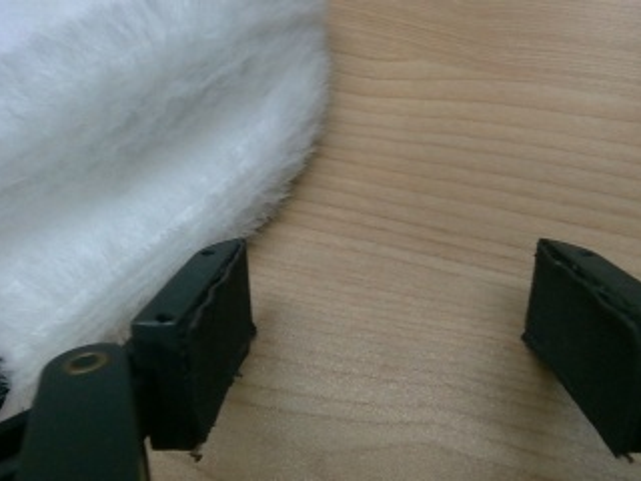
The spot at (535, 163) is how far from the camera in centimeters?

13 centimeters

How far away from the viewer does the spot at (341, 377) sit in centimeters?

10 centimeters

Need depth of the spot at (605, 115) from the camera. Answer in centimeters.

14 centimeters

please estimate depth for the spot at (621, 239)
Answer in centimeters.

12 centimeters

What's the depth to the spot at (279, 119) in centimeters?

13 centimeters

